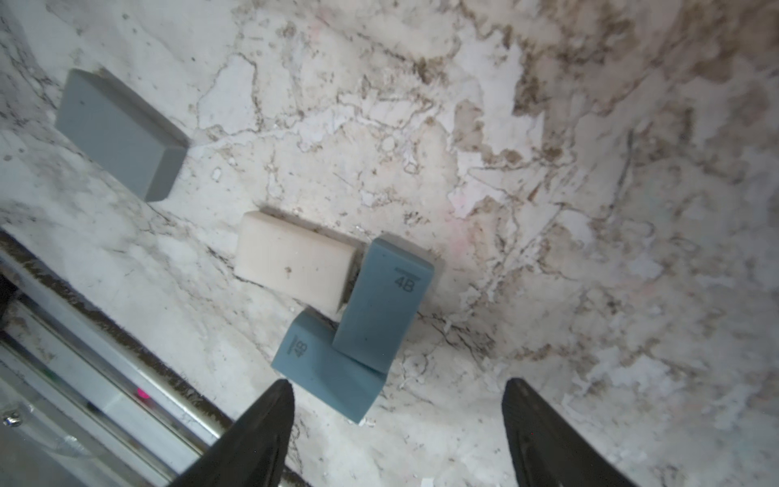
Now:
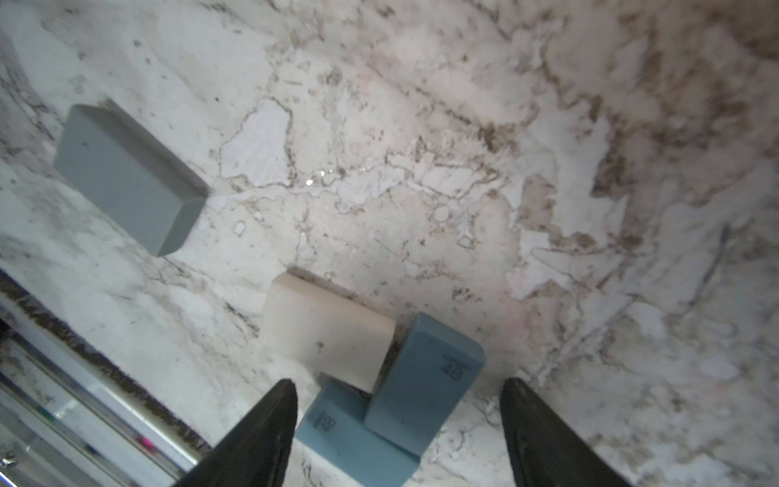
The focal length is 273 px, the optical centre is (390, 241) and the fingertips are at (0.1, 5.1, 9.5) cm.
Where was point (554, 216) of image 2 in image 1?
[483, 136]
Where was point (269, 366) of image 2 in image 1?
[248, 305]
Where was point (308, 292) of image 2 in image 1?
[276, 223]
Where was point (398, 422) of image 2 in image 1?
[362, 340]
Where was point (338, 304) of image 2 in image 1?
[303, 233]
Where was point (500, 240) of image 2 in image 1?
[440, 164]
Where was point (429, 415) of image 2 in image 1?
[389, 329]
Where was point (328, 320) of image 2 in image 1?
[293, 247]
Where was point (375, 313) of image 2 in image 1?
[337, 242]
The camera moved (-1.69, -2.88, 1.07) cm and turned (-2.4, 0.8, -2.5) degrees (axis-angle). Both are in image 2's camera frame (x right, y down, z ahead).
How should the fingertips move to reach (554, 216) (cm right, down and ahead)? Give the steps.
Same point in image 1: (483, 136)
Lens distortion: small, but non-square pixels can throw off triangulation
Depth ≈ 8.1 cm
Right of the camera = (x - centre x) × depth / focal length = (554 - 390) × 8.1 / 273 = 4.9 cm
Down from the camera = (y - centre y) × depth / focal length = (216 - 241) × 8.1 / 273 = -0.7 cm
From the fingertips = (right, down, depth) - fingertips = (4.9, -0.7, 8.1) - (0.1, 5.1, 9.5) = (4.8, -5.8, -1.4) cm
Is that point where the fingertips would close? no
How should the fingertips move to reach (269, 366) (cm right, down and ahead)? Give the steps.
Same point in image 1: (248, 305)
Lens distortion: small
Corrected for the turn = (248, 305) rotated by (2.4, -0.8, 2.5) degrees = (242, 287)
Parallax in y = 287 - 366 = -79 px
Pixels from centre = 287 - 241 = 46 px
Depth = (focal length × move down - pixels from centre × move ahead) / parallax = (273 × (-2.88) - 46 × 1.07) / (-79) = (-786.24 - 49.22) / (-79) = -835.46 / (-79) = 10.6 cm
Right of the camera ≈ -4.7 cm
Down from the camera ≈ 4.5 cm
From the fingertips = (right, down, depth) - fingertips = (-4.7, 4.5, 10.6) - (0.1, 5.1, 9.5) = (-4.8, -0.6, 1.1) cm
Is that point where the fingertips would close? maybe
